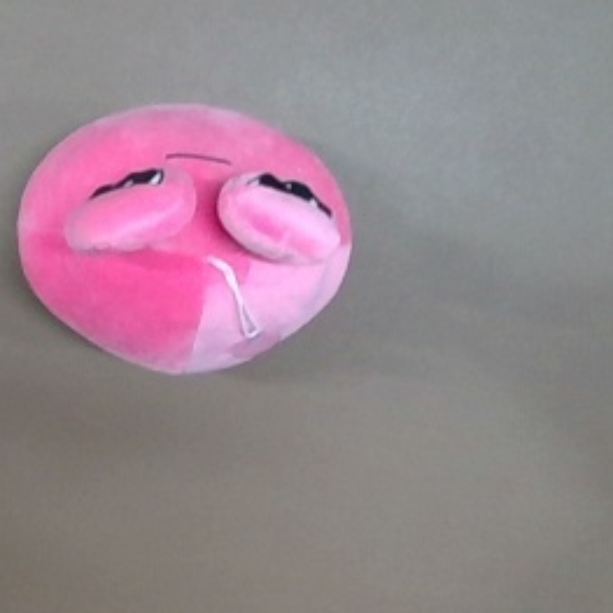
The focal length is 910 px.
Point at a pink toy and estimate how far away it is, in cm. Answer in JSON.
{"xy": [185, 238], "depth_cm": 46.3}
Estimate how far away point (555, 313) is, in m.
0.602
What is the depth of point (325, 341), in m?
0.608
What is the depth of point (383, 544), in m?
0.634
